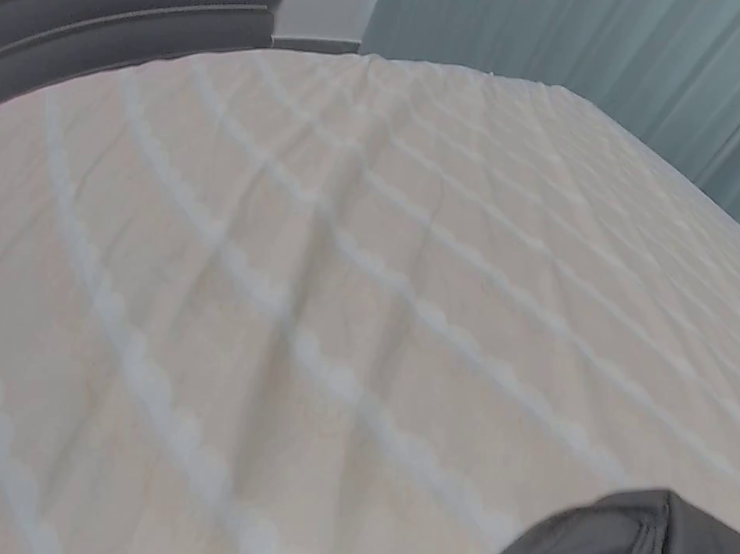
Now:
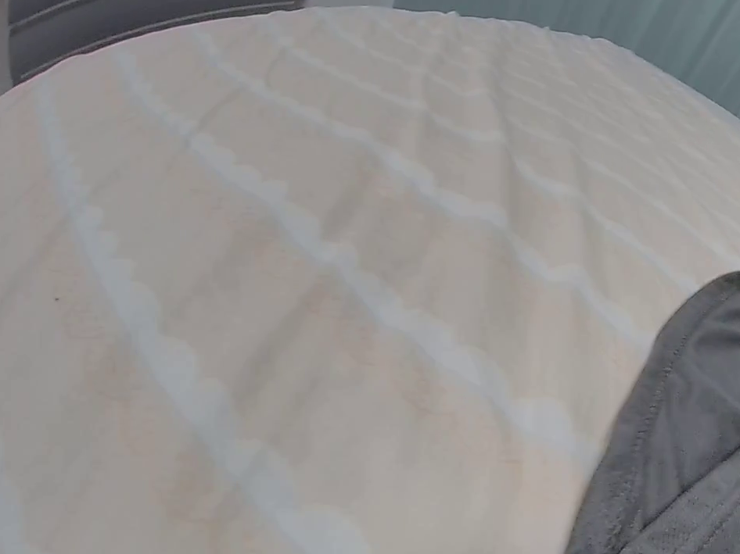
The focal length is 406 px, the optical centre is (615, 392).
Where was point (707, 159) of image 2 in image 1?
[625, 263]
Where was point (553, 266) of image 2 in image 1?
[285, 552]
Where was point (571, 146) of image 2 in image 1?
[409, 281]
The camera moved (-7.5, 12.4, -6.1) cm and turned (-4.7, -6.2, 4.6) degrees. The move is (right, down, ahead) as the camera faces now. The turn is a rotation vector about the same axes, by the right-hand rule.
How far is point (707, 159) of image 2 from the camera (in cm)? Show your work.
In image 1: (625, 263)
Lens distortion: too large to triangulate
Depth ≈ 47.7 cm
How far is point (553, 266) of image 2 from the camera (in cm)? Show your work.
In image 1: (285, 552)
Lens distortion: too large to triangulate
Depth ≈ 20.0 cm
